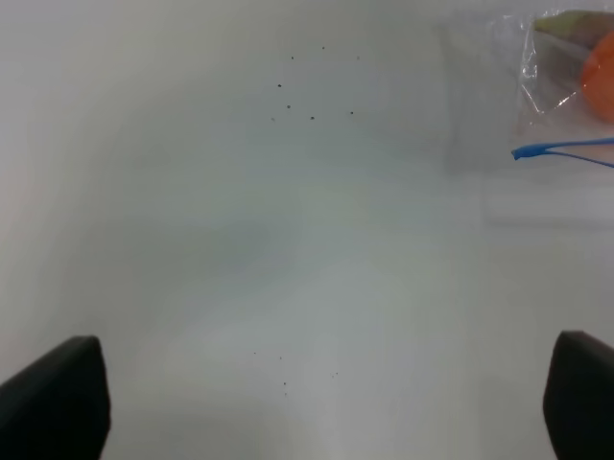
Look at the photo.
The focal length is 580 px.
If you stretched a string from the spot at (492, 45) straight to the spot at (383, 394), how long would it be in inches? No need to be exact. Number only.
13
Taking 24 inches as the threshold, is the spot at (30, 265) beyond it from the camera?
no
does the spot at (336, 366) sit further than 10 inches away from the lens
yes
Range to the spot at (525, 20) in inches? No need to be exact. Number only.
22
